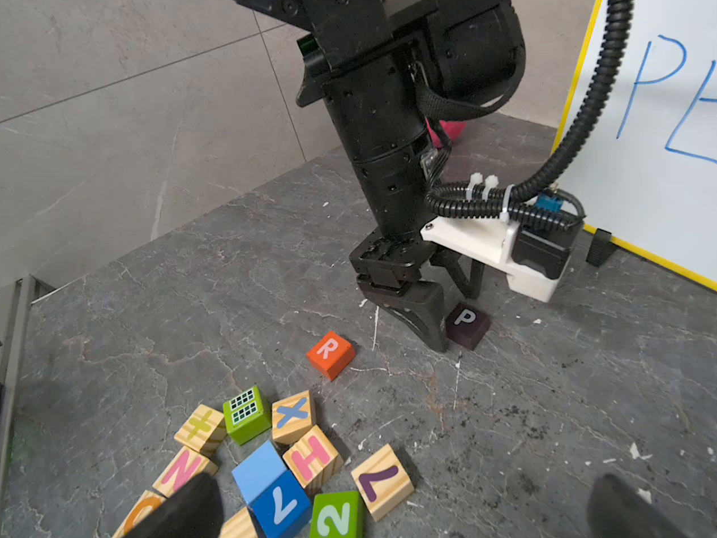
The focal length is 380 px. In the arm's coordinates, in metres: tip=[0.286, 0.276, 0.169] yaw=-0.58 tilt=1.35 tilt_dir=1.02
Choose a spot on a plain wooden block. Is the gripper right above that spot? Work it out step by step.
Plain wooden block: at (202, 431)
Where the gripper would land: below the image
Offset right in the image ≈ -0.186 m
Offset up in the image ≈ 0.110 m
Image right, in the arm's axes = (cos(yaw), sin(yaw)) = (cos(-0.58), sin(-0.58)) = (0.836, -0.548)
Image up, in the arm's axes = (-sin(yaw), cos(yaw)) = (0.548, 0.836)
Move = offset right · image right + offset up · image up = -0.186 · (0.836, -0.548) + 0.110 · (0.548, 0.836) = (-0.095, 0.194) m
New position = tip + move = (0.286, 0.276) + (-0.095, 0.194) = (0.191, 0.470) m
Distance to move = √((-0.095)² + 0.194²) = 0.216 m
Lined up (within 0.02 m)? 0.216 ≥ 0.02, so no
